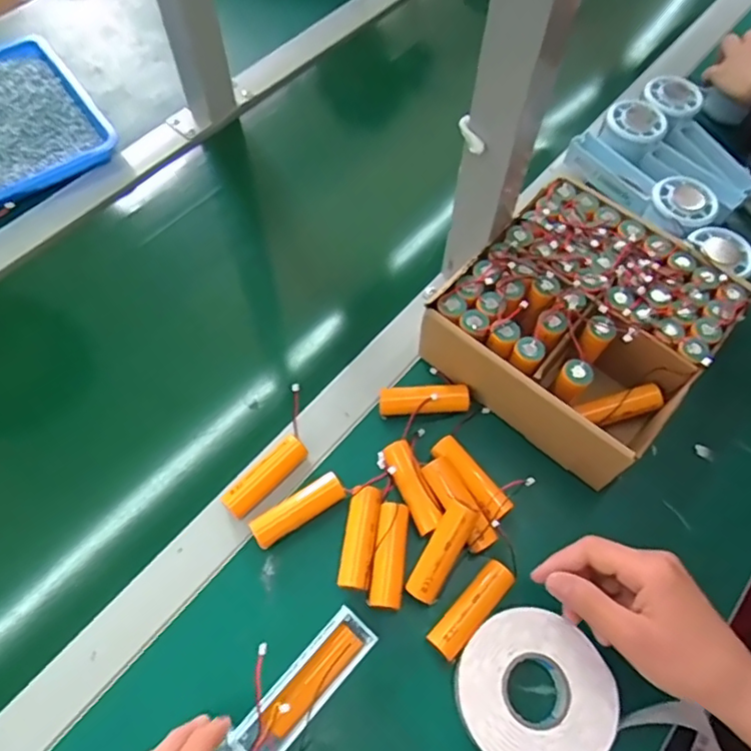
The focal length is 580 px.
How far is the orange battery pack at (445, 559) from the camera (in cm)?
40.6
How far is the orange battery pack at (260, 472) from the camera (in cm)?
44.3
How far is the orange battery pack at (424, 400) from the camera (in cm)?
47.0
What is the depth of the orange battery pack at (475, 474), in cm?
44.1
